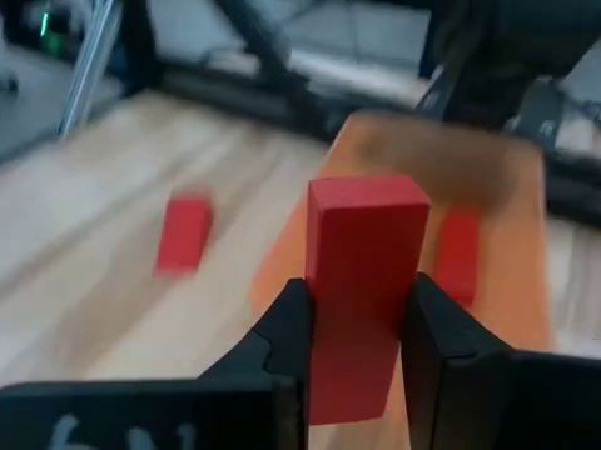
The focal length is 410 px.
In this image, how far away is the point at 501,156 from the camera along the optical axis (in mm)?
280

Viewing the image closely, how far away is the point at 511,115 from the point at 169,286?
0.259 m

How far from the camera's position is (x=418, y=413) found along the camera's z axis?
0.222ft

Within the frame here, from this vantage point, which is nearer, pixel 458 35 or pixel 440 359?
pixel 440 359

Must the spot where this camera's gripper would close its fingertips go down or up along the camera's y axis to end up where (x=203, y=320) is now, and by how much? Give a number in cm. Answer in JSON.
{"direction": "down", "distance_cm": 3.9}

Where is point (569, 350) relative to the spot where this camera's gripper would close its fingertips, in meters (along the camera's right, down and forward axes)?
(0.140, 0.050, 0.115)

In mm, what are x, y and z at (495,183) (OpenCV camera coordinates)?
(131, -28, 274)

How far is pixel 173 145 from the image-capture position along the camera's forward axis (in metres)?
0.401

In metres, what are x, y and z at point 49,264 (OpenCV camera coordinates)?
(-0.178, 0.028, 0.283)

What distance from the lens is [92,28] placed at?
1.231 feet

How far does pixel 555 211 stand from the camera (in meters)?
0.304

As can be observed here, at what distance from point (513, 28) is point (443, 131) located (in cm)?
7.4

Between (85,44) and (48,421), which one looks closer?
(48,421)

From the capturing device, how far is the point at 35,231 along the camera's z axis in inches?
12.17

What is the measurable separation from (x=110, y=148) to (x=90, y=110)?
0.176 feet

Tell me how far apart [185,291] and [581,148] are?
370 millimetres

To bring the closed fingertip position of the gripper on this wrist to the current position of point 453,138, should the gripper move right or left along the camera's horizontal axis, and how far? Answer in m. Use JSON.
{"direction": "right", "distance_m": 0.098}

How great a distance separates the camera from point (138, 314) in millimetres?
249

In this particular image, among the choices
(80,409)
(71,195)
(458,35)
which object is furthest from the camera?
(71,195)

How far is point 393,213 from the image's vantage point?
0.277 feet

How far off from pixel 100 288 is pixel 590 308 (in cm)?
30.9

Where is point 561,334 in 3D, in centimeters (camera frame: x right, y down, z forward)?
(15.0, 6.3, 23.2)

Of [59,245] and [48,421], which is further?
[59,245]

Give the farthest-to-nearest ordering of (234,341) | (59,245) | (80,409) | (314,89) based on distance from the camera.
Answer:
(314,89), (59,245), (234,341), (80,409)

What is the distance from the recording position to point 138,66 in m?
0.438

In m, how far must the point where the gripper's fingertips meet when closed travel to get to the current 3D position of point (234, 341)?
0.142

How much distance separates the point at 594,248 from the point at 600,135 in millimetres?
170
